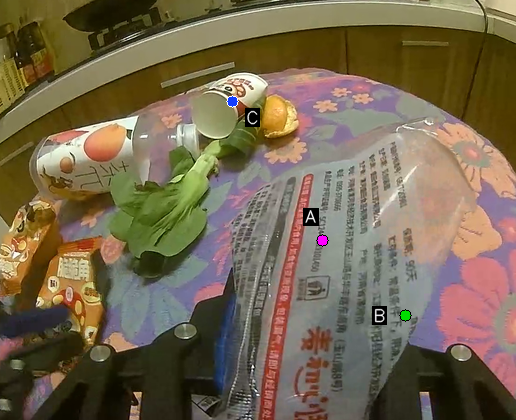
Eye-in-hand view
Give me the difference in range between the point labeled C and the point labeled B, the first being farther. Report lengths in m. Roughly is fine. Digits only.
0.21
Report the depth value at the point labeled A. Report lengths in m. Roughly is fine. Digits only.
0.08
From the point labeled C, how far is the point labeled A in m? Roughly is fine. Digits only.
0.22
